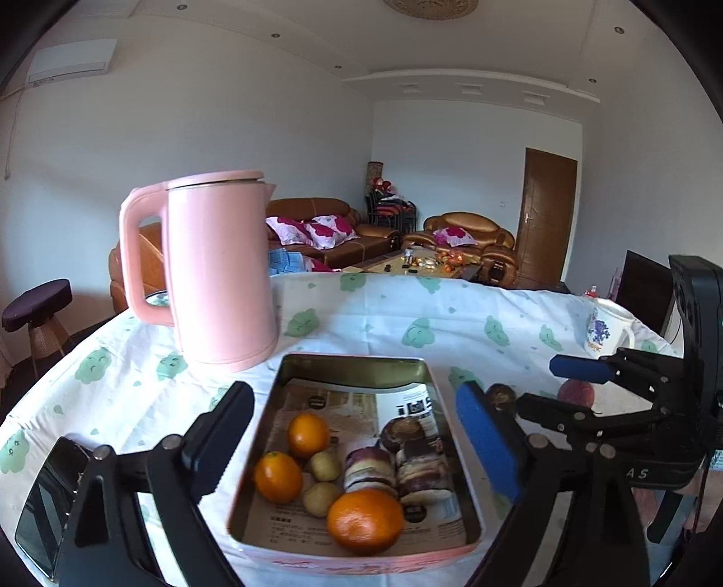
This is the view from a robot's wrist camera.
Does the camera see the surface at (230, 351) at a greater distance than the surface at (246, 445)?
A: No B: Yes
B
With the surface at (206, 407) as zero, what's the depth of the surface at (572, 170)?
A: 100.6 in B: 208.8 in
A
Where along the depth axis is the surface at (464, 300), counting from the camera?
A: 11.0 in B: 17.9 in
B
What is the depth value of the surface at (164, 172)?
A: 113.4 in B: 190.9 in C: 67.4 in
C
